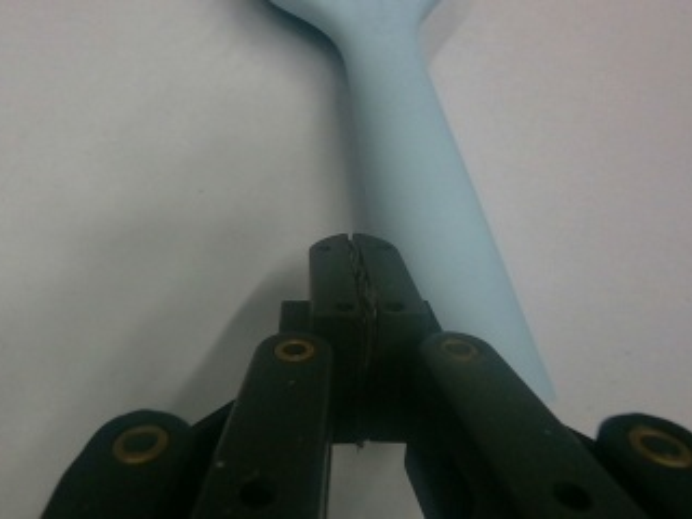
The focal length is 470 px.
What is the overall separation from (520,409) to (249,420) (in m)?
0.034

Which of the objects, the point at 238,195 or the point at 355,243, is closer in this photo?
the point at 355,243

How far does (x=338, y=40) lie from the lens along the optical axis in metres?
0.130

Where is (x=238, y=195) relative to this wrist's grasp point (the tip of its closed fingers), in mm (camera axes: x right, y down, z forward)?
(-29, -25, 13)

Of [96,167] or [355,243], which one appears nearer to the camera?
[355,243]

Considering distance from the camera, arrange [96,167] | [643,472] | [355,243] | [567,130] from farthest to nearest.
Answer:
[567,130] > [96,167] > [355,243] > [643,472]

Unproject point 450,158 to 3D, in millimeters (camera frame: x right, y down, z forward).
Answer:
(24, -23, 112)

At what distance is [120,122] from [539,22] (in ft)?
0.443

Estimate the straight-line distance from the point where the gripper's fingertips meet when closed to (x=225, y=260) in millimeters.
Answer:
32

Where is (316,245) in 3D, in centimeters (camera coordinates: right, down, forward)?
(-0.7, -0.3, 10.2)

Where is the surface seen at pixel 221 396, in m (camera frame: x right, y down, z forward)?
(-0.030, 0.033, 0.110)

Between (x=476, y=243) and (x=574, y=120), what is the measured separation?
0.070m

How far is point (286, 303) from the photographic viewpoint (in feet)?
0.293

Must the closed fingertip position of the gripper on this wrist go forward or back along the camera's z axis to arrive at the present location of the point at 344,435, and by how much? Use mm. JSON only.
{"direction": "back", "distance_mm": 34}

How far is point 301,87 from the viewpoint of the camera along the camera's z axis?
0.456 ft

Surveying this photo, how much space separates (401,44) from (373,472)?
0.351 ft

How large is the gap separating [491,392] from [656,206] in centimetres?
10.7

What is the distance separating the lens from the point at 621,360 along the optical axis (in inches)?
4.96

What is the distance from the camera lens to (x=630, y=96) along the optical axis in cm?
15.2

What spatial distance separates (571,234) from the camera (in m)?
0.135

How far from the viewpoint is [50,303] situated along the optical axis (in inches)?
4.39

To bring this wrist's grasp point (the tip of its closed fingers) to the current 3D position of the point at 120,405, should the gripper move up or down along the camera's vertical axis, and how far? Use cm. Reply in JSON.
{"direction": "down", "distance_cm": 2.7}

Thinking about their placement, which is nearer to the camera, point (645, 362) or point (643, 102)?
point (645, 362)

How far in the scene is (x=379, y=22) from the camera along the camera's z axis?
0.412 feet

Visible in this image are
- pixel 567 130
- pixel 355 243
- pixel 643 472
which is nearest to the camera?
pixel 643 472

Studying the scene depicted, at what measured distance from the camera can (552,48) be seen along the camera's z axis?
15.4cm

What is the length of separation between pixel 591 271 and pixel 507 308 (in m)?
0.045
